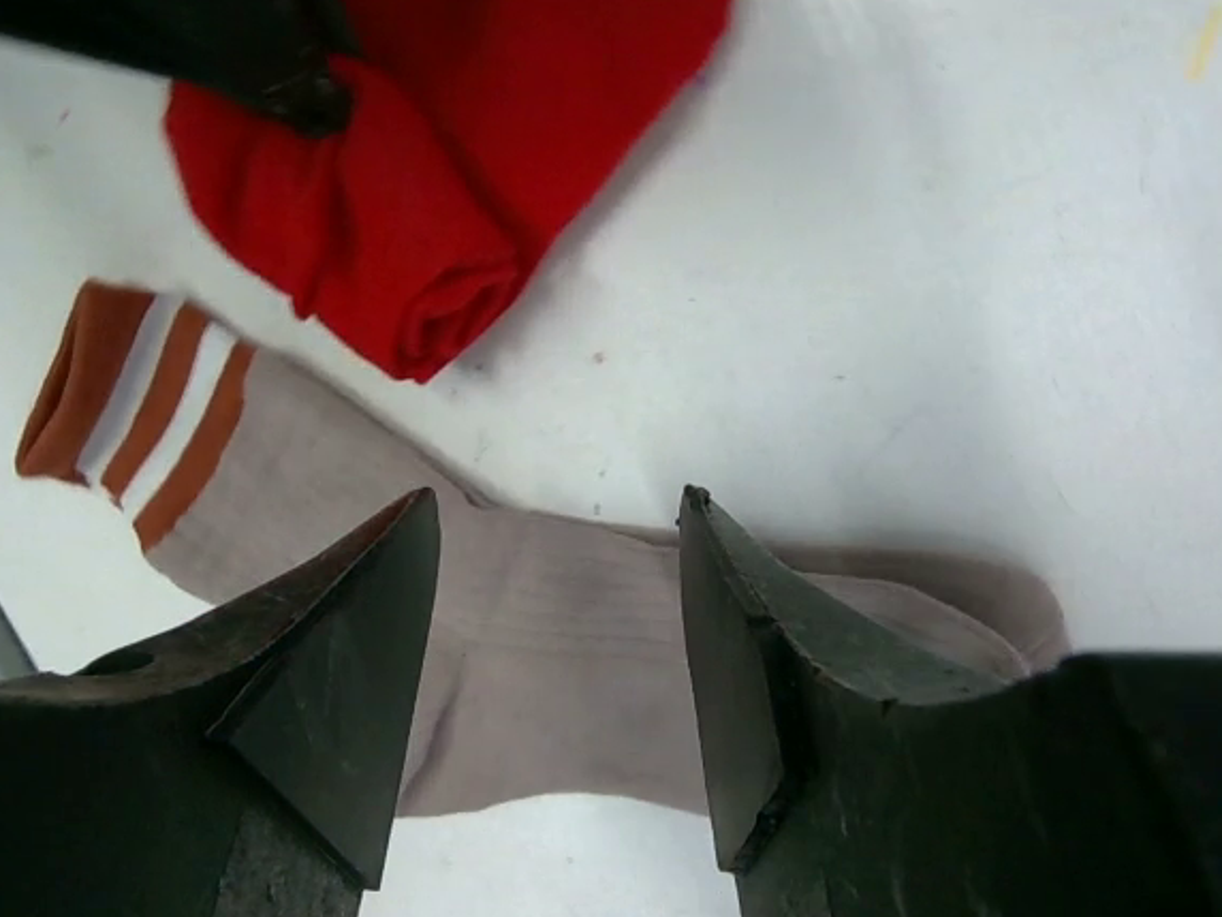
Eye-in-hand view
(1) To crop away whatever lies beyond the red sock at (x=528, y=28), on the side opposite the striped cuff, which edge of the image would you trim, left or right?
Solution: right
(2) Would pushing the red sock at (x=528, y=28) away from the striped cuff send it rightward in this image?
Solution: yes
